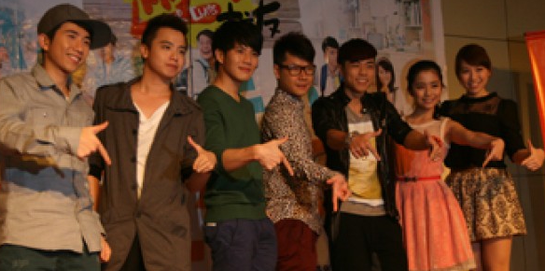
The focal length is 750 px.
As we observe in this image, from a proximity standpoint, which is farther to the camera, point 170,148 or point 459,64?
point 459,64

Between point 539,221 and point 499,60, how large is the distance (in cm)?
113

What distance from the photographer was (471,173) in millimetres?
3729

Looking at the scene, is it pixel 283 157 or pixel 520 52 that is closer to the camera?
pixel 283 157

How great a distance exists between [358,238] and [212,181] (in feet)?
2.33

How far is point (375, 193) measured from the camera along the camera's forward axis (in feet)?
10.8

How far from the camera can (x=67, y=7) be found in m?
2.64

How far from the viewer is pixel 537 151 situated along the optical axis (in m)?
3.47

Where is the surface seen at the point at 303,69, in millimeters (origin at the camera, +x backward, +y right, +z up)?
(-3213, 134, 281)

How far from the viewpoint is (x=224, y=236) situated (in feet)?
9.30

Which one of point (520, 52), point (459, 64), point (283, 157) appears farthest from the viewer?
point (520, 52)

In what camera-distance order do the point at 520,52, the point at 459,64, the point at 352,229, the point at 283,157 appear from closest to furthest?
the point at 283,157 < the point at 352,229 < the point at 459,64 < the point at 520,52

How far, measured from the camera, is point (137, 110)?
2.81 metres

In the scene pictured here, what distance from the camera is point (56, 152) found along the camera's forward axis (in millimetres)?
2314

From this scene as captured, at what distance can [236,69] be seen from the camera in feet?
10.0

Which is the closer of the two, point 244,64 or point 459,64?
point 244,64

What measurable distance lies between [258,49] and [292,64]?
191 mm

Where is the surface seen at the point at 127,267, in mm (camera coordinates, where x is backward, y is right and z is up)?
(-2671, -515, -469)

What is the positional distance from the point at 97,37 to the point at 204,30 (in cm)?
125

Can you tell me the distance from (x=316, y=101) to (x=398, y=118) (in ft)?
1.31

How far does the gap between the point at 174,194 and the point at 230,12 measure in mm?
1475

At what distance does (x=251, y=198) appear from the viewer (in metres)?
2.91

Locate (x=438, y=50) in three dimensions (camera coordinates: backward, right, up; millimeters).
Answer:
(-4642, 1031, 526)
